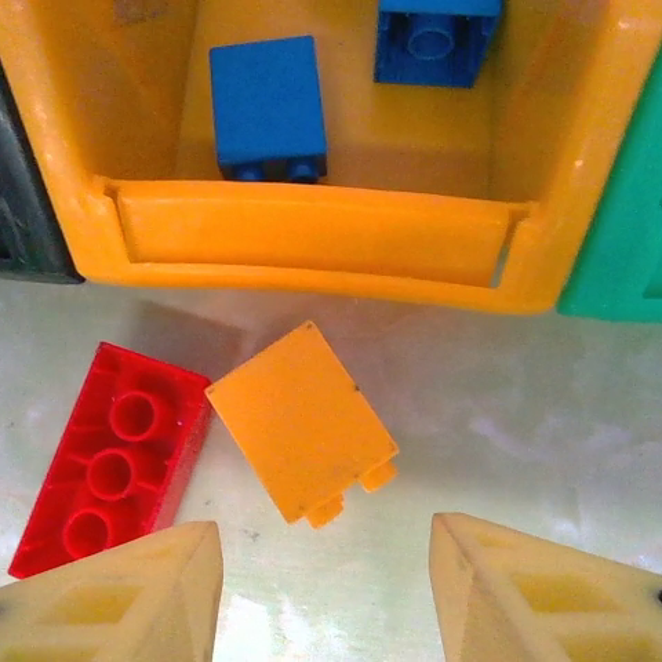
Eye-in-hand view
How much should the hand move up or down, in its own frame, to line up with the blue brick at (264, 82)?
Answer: Up by 7.3 cm.
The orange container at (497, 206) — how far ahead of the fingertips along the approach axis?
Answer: About 5.0 cm.
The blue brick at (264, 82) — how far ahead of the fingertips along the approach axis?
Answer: About 10.2 cm.
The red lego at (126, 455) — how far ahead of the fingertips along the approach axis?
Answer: About 4.4 cm.
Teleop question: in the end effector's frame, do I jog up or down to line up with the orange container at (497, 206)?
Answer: Up.
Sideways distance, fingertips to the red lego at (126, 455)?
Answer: Left by 5.1 cm.
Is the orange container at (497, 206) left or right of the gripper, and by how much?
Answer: Right by 3.8 cm.
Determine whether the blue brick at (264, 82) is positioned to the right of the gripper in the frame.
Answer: Nope.
